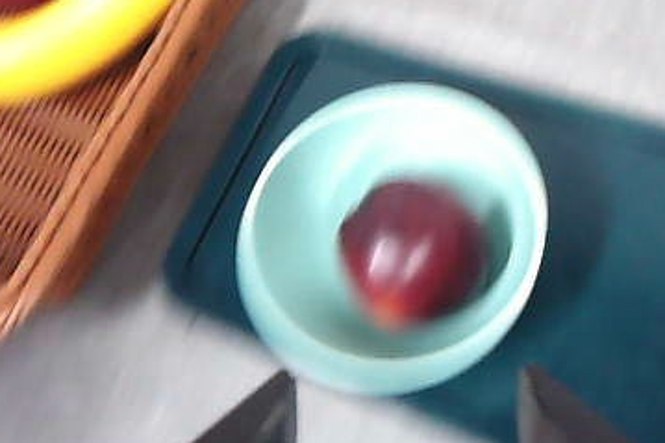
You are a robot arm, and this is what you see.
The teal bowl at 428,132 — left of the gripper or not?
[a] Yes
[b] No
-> [b]
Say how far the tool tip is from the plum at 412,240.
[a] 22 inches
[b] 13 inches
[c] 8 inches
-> [c]
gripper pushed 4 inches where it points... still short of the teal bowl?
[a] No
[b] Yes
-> [b]
